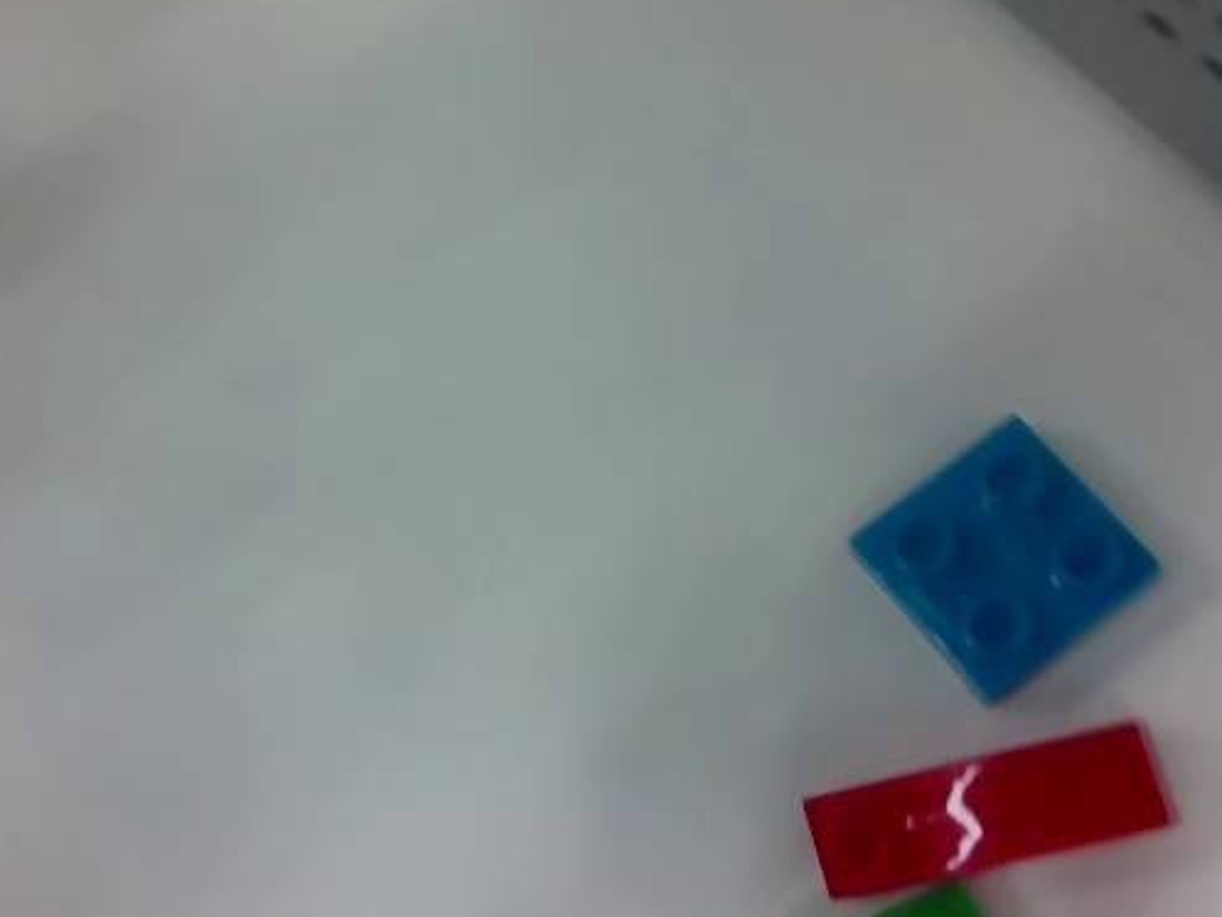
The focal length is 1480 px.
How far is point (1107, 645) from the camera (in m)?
0.229
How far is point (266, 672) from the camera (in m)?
0.263
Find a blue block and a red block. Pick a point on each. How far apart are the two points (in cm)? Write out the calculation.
Blue block: pixel (1004, 556), depth ≈ 22.5 cm
Red block: pixel (972, 814), depth ≈ 21.7 cm
Gap across the image ≈ 3.8 cm
Depth gap = 22.5 − 21.7 = 0.8 cm
Distance = √(gap across the image² + depth gap²) = √(3.8² + 0.8²) = 3.9 cm
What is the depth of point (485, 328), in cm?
26.8
